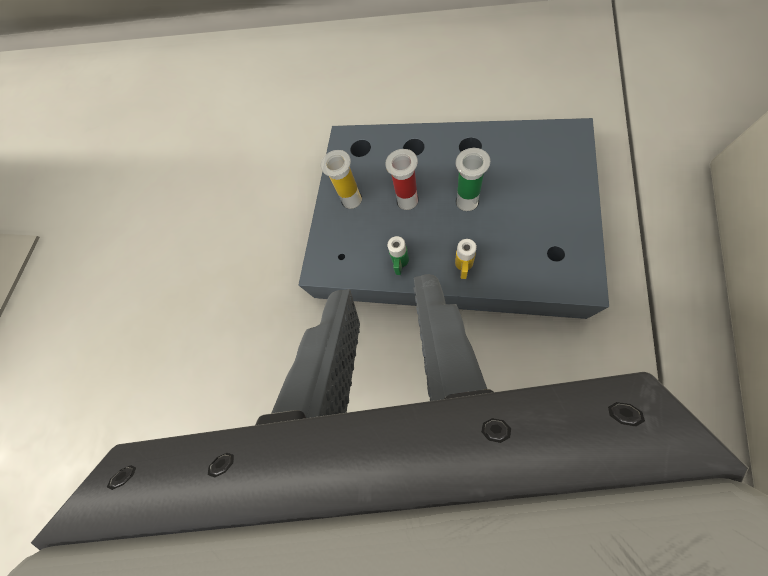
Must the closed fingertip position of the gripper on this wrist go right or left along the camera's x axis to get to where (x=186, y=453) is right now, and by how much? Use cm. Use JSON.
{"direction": "left", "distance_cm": 4.0}

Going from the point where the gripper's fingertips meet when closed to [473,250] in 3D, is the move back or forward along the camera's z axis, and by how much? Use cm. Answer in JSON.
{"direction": "forward", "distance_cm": 5.1}

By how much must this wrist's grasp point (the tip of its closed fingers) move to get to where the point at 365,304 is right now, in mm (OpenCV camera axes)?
(-16, 7, 115)

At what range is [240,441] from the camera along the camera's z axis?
0.213ft

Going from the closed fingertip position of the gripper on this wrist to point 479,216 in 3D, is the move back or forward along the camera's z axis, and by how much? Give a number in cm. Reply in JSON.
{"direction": "forward", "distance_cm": 8.6}

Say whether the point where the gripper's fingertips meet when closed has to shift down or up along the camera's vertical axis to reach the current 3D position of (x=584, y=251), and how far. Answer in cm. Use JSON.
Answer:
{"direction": "up", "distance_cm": 3.1}

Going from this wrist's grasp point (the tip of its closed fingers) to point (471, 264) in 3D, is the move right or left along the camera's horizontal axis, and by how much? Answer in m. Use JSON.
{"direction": "right", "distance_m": 0.058}

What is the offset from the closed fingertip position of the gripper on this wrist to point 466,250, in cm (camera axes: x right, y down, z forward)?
(5.3, -3.1, 6.1)

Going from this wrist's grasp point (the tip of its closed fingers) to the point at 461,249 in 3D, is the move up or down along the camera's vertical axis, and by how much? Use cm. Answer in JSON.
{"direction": "up", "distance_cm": 3.0}

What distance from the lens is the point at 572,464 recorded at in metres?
0.05

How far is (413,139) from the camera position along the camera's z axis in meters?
0.27

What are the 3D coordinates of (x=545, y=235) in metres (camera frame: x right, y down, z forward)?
(0.112, -0.036, 0.226)

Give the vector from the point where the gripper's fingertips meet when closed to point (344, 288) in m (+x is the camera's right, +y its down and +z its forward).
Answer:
(-0.030, -0.006, 0.085)

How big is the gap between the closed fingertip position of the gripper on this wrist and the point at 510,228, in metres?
0.13

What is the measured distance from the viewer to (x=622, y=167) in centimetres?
26.9

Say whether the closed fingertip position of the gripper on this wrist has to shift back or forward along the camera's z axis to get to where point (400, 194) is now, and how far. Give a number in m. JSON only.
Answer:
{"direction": "forward", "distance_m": 0.081}

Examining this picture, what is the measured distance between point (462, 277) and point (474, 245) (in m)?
0.03

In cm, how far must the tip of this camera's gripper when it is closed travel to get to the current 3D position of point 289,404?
7.3
